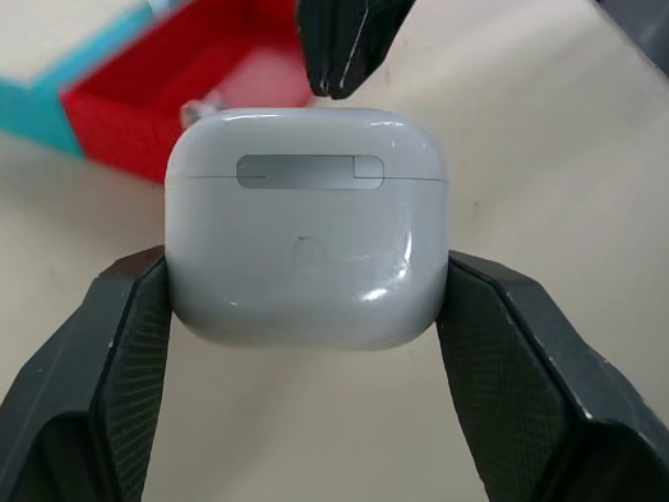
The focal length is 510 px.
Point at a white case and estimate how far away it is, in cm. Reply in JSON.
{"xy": [304, 213], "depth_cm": 8.9}
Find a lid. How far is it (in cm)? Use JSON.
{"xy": [273, 146], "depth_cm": 8.9}
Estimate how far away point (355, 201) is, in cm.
8.9
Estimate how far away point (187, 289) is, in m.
0.091
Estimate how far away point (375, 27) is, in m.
0.124
